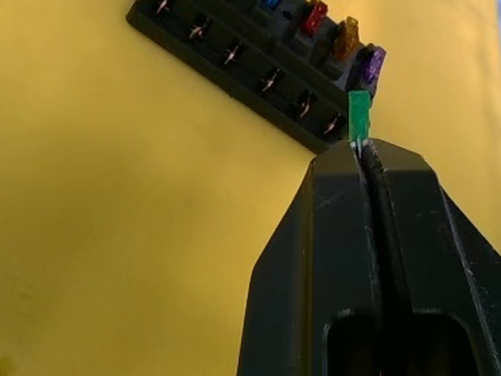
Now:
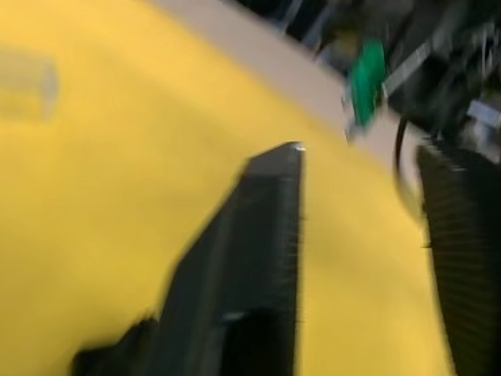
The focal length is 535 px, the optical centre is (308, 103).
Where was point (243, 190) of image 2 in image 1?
on the gripper
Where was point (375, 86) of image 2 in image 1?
moved
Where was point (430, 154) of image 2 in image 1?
on the gripper
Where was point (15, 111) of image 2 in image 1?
out of view
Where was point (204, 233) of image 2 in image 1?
on the gripper
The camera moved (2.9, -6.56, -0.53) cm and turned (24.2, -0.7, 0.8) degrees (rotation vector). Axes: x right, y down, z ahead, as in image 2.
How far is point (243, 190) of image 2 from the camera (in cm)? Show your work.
In image 1: it moves with the camera, so can't triangulate
Depth ≈ 7.9 cm
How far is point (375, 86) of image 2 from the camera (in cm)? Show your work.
In image 1: it moved, so can't triangulate
Depth ≈ 12.6 cm
